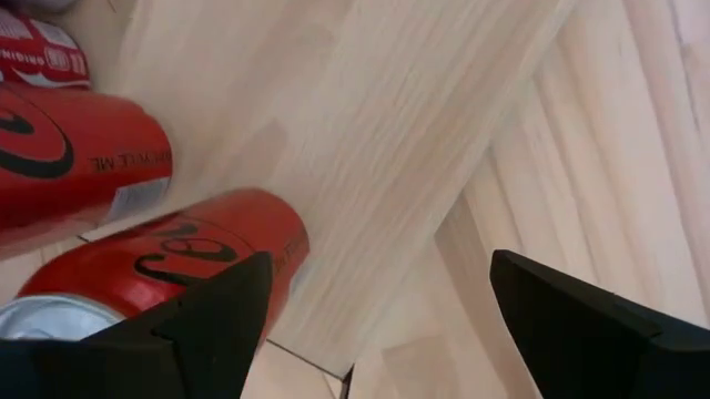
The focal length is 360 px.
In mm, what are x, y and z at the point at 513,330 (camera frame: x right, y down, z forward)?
(43, 35, 96)

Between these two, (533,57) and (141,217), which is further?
(141,217)

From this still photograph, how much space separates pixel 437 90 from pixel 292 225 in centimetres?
10.0

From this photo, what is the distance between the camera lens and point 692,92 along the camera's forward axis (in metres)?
0.205

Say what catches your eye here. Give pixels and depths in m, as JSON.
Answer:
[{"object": "pale light-wood plank shelf", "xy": [366, 145], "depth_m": 0.190}, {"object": "slatted wooden table", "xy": [621, 156], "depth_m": 0.216}, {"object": "red cola can", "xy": [168, 266], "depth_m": 0.106}]

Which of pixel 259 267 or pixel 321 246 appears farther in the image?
pixel 321 246

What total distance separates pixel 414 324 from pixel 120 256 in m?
0.200

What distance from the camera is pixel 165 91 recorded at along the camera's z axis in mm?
197

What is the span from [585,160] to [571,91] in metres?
0.042

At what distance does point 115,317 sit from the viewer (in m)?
0.085

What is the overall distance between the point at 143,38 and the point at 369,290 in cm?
18.5

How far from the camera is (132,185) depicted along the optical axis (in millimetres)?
168

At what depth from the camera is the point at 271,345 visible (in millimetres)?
270

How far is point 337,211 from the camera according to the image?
7.83 inches

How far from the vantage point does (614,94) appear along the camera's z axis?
0.210 metres

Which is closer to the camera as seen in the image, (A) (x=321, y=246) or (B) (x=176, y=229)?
(B) (x=176, y=229)

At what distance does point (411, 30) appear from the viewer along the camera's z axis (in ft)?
0.579

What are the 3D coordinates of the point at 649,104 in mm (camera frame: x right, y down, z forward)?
(173, -57, 208)
